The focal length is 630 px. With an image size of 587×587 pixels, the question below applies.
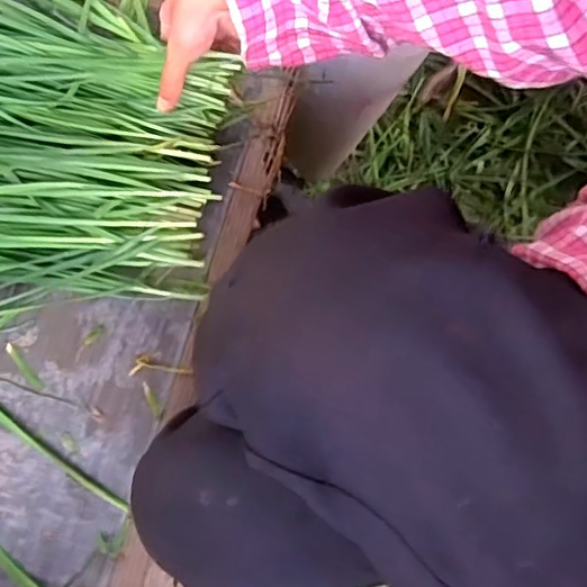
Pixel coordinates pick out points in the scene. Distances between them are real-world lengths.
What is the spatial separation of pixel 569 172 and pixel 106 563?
0.70 meters

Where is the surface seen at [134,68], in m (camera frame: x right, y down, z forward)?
(-0.112, -0.157, 0.415)

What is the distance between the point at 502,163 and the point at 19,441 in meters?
0.67

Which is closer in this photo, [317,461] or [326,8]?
[317,461]

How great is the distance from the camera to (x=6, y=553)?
0.37m

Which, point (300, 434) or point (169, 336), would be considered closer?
point (300, 434)

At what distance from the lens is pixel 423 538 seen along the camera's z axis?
0.25 meters

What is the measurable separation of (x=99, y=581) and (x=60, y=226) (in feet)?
0.74

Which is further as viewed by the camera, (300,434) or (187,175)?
(187,175)

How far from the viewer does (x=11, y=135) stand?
410mm

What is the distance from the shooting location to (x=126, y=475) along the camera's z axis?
1.287 feet

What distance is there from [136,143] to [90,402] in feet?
0.58

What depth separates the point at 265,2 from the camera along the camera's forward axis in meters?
0.33

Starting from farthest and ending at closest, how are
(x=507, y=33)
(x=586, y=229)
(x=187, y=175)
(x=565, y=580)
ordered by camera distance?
(x=187, y=175) > (x=586, y=229) > (x=507, y=33) > (x=565, y=580)

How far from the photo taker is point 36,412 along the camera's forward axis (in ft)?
1.28

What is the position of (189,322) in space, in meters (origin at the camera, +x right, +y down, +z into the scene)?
(-0.074, 0.020, 0.427)

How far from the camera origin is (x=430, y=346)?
8.69 inches

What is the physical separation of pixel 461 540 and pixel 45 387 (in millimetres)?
270

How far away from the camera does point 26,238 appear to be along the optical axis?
401mm

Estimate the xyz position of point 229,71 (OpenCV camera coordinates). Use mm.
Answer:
(-45, -151, 415)

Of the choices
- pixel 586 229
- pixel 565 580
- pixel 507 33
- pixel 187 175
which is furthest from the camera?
pixel 187 175

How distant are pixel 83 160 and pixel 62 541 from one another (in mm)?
246

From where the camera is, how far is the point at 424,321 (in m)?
0.22
